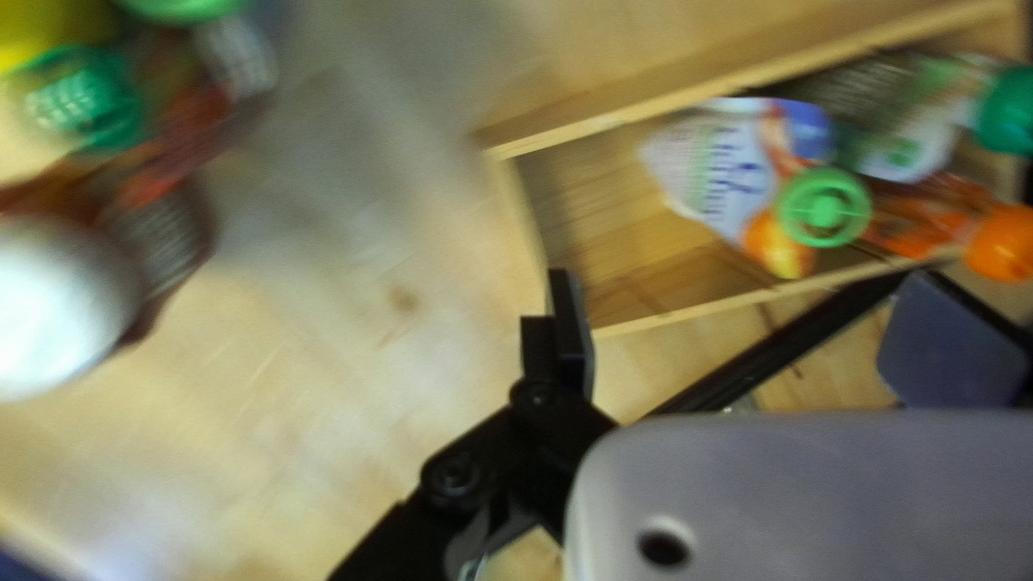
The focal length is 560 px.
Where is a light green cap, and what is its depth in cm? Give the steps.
Location: (823, 206)
Endpoints: (823, 167), (823, 247)
Size in the image = 247 - 167 = 80 px
Physical size ≈ 3.6 cm
Distance from the camera = focal length · physical size / size in the image = 560 · 3.6 / 80 = 25.2 cm
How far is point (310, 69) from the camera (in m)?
0.298
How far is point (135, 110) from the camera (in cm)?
16.1
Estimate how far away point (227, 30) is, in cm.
17.7
